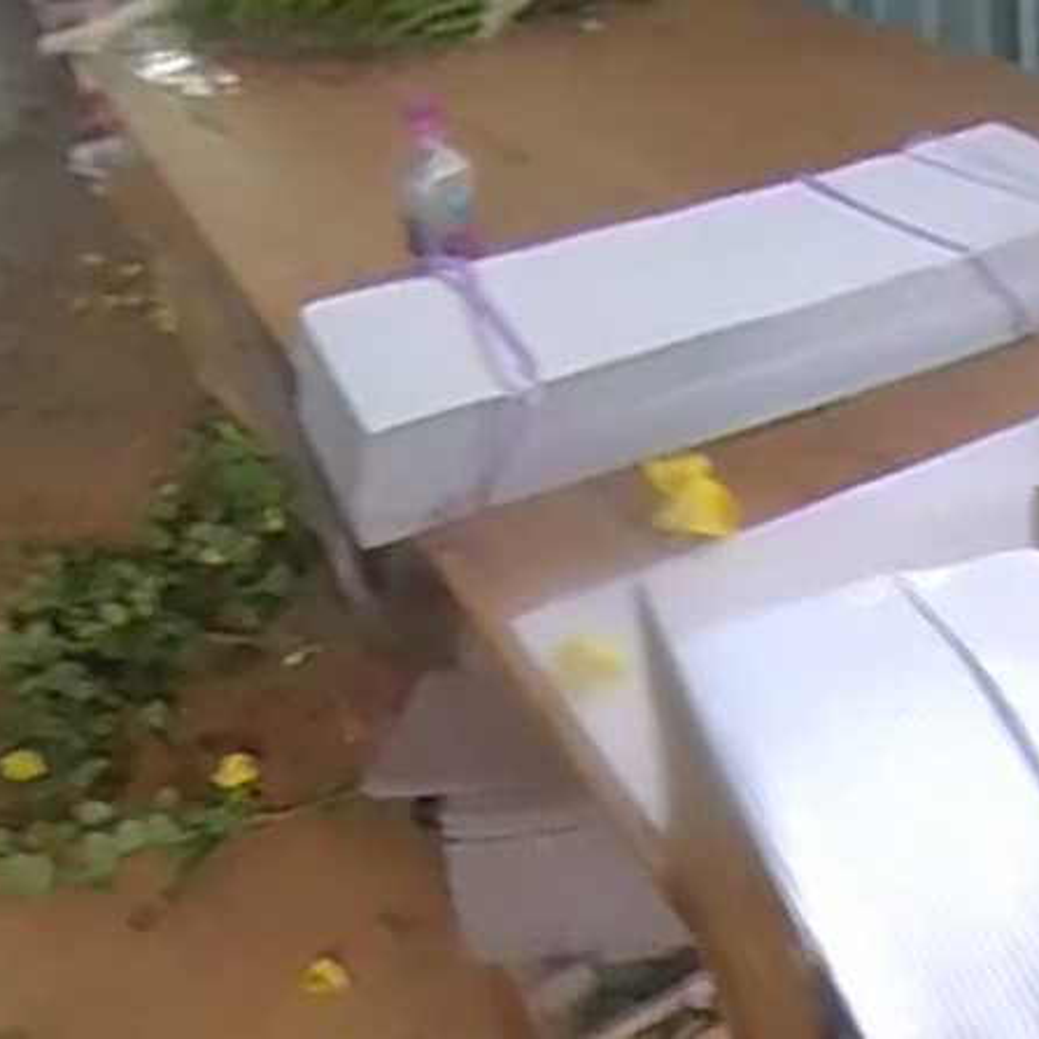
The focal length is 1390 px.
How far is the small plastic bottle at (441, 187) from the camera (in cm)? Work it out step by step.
Opposite edges: (432, 97), (432, 256)
True span ≈ 11.3 cm
Span in pixels = 256 − 97 = 159 px
Distance from the camera = focal length × true span ÷ span in pixels = 1390 × 11.3 ÷ 159 = 98.8 cm
